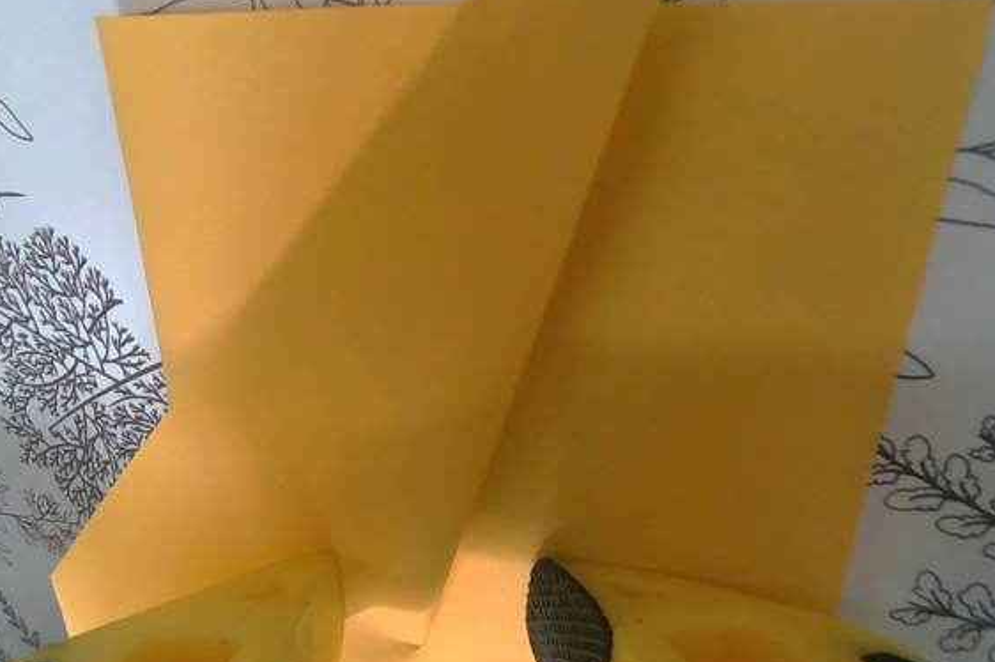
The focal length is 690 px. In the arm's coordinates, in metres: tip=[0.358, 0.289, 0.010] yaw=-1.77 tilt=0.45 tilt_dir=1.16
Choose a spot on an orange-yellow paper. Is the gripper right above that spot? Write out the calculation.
Orange-yellow paper: at (406, 335)
Where the gripper would land: (458, 580)
Offset right in the picture ≈ -0.005 m
Offset up in the picture ≈ 0.035 m
Picture right, in the arm's axes = (cos(yaw), sin(yaw)) = (cos(-1.77), sin(-1.77)) = (-0.198, -0.980)
Picture up, in the arm's axes = (-sin(yaw), cos(yaw)) = (0.980, -0.198)
Move = offset right × picture right + offset up × picture up = -0.005 × (-0.198, -0.980) + 0.035 × (0.980, -0.198) = (0.035, -0.002) m
Goal = tip + move = (0.358, 0.289) + (0.035, -0.002) = (0.393, 0.287) m
Length of the move = √(0.035² + (-0.002)²) = 0.035 m
Lined up (within 0.02 m)? 0.035 ≥ 0.02, so no
